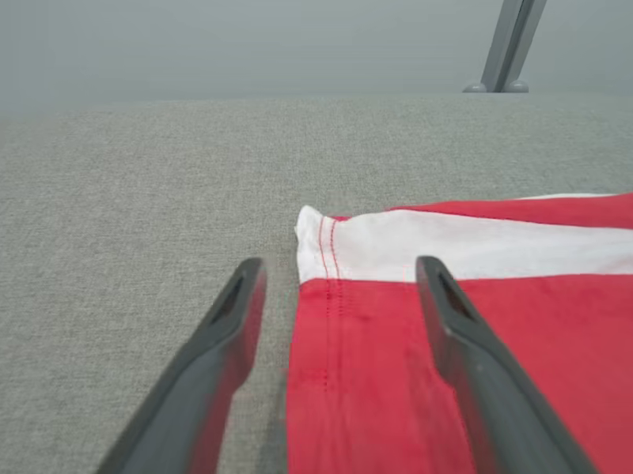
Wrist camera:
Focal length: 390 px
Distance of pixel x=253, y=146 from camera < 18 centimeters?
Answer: No.
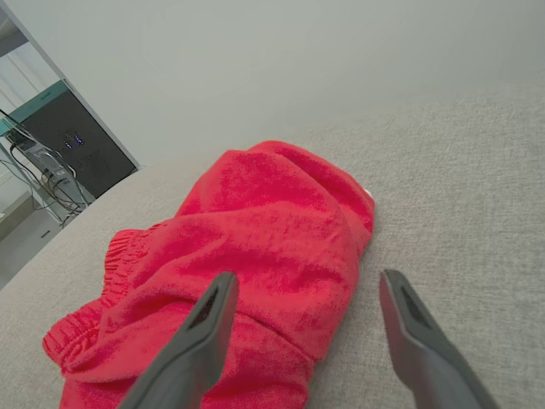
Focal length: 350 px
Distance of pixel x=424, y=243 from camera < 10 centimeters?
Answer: No.
